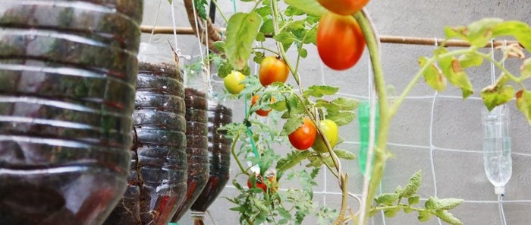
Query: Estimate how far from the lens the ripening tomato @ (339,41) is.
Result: approximately 106.3cm
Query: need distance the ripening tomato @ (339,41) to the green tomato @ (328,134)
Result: approximately 43.3cm
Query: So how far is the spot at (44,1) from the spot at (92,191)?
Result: approximately 23.5cm
